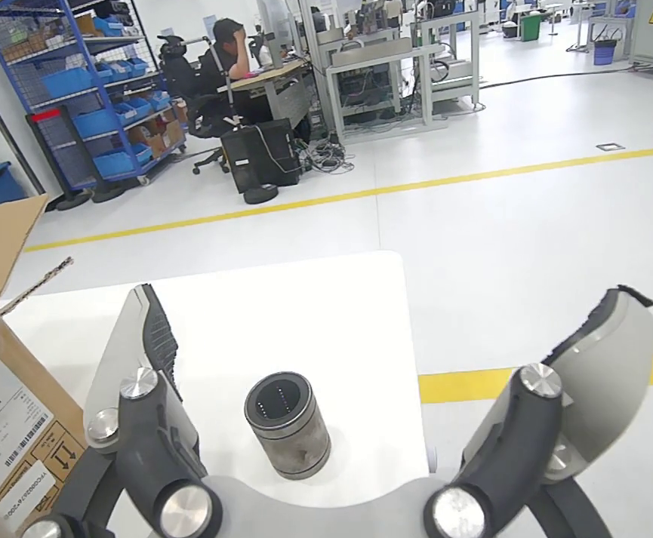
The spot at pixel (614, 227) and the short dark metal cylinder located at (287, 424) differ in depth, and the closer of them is the short dark metal cylinder located at (287, 424).
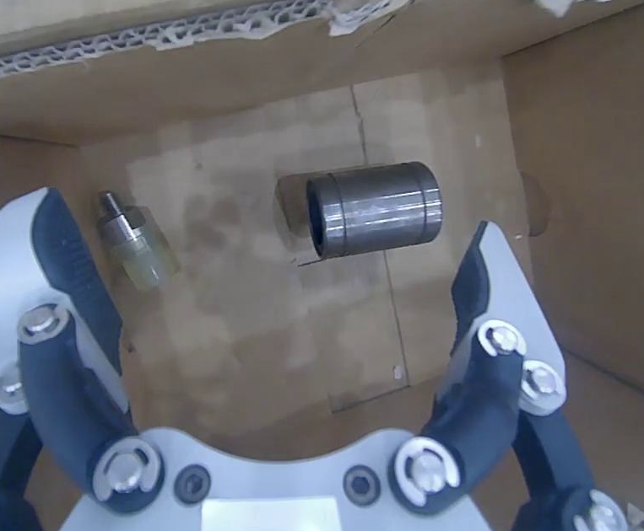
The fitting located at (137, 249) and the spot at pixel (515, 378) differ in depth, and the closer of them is the spot at pixel (515, 378).
